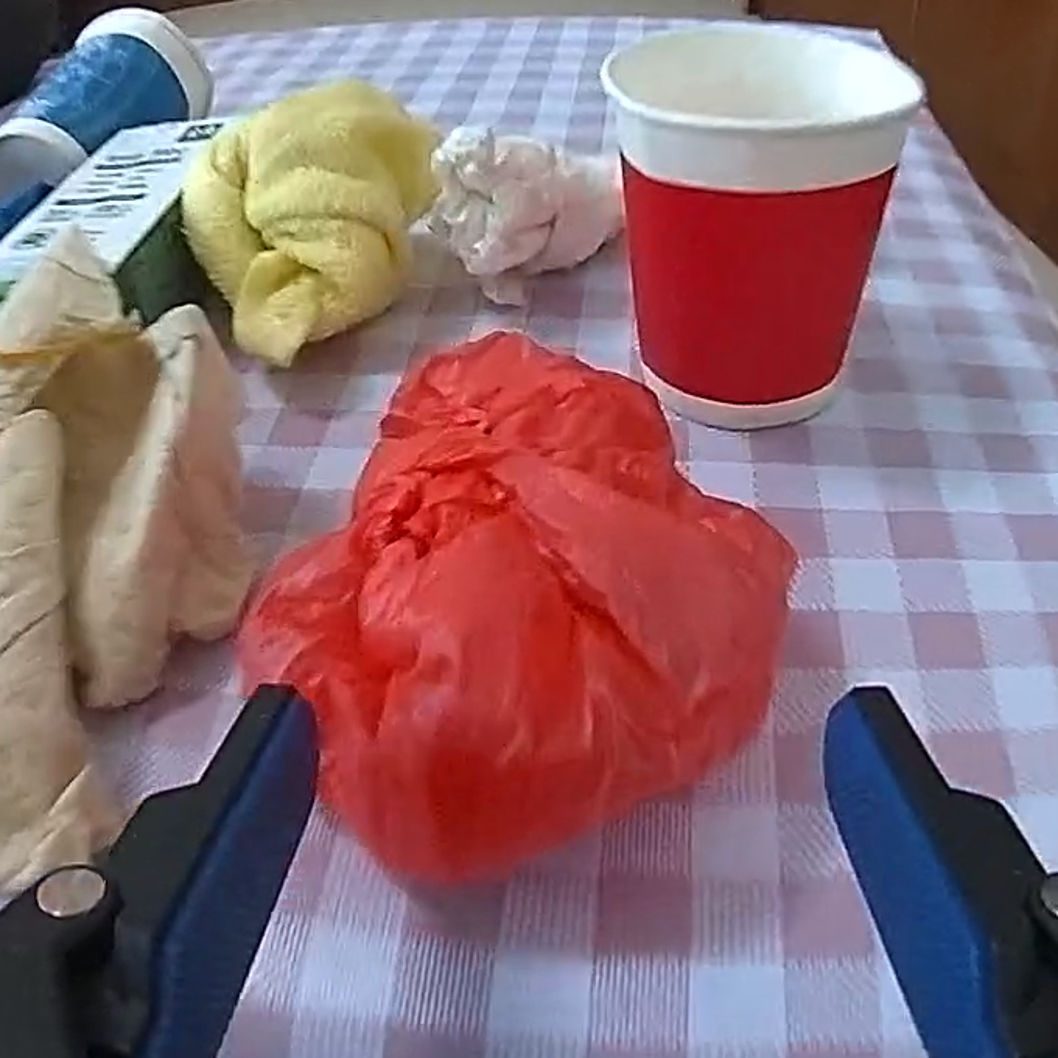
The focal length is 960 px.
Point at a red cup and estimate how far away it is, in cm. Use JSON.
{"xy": [760, 142], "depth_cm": 17.2}
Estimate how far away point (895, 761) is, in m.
0.092
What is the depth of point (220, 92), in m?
0.437
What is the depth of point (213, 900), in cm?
7.6
